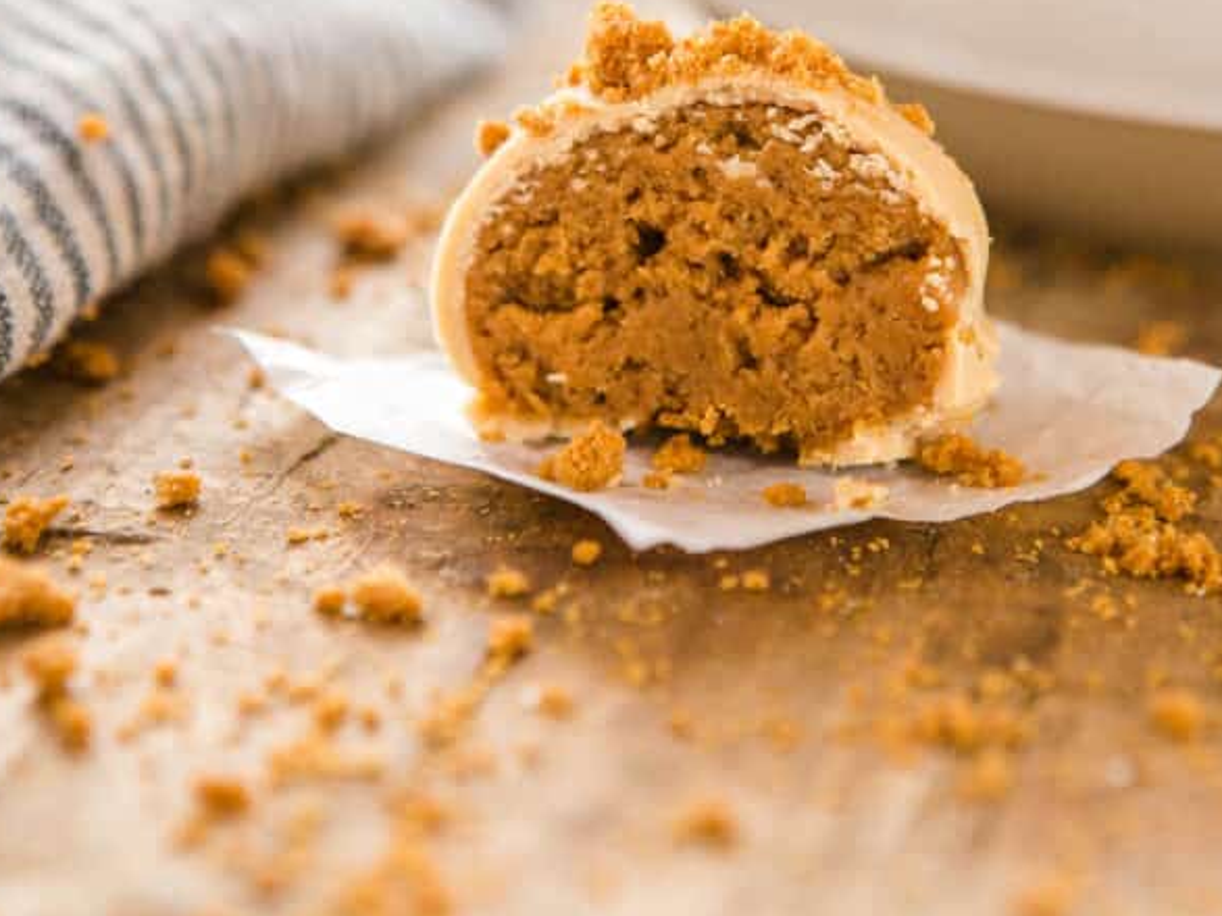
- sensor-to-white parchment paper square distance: 8.8 inches
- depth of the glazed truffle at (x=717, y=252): 9.0 inches
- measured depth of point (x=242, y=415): 9.4 inches
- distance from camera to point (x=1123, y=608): 8.4 inches
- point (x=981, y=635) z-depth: 8.3 inches
